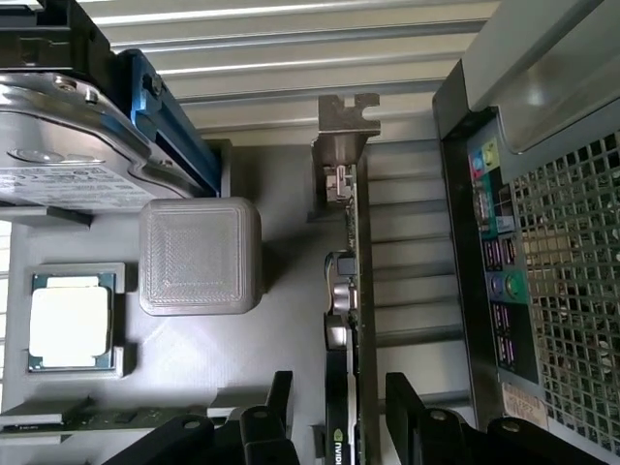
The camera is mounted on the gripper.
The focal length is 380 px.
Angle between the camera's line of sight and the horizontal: 81°
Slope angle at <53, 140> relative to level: 90°
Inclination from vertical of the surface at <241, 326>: 90°
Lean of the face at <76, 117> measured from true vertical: 15°
